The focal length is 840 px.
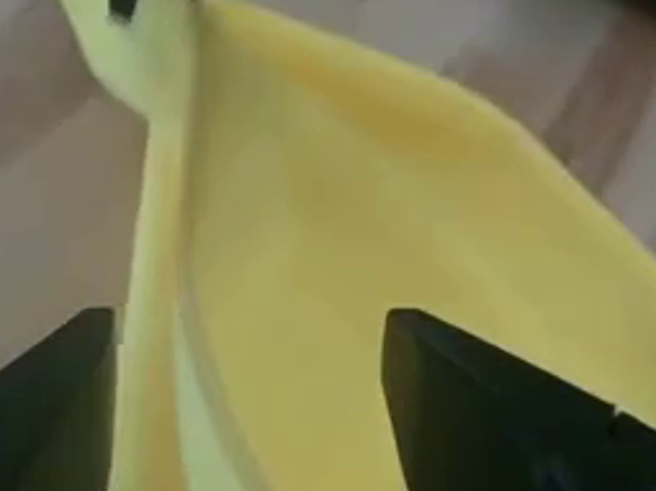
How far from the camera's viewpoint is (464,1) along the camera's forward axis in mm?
364

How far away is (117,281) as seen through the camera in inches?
9.53

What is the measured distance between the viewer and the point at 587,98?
1.133 feet

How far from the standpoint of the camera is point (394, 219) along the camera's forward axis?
25.9cm

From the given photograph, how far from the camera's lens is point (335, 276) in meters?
0.250

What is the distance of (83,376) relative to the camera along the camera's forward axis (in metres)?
0.081

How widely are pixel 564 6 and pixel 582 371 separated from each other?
7.37 inches

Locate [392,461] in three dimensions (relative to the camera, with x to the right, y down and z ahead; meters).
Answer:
(0.016, 0.056, 0.229)

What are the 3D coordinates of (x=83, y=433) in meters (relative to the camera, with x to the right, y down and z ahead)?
(-0.024, 0.019, 0.081)

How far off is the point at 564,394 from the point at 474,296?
0.583ft

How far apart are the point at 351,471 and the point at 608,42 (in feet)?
0.766

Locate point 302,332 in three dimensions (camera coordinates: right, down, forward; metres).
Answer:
(-0.008, 0.024, 0.240)

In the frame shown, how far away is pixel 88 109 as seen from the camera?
0.278 m

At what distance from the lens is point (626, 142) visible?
336 millimetres

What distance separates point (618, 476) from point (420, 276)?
189 millimetres

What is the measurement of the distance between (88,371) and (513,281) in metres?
0.198

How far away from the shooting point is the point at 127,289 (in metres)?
0.241

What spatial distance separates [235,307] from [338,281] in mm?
33
